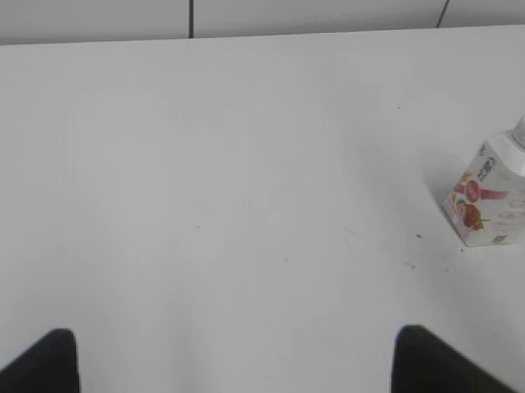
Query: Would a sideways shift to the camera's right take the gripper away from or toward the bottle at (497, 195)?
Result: toward
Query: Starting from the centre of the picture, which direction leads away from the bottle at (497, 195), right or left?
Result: left
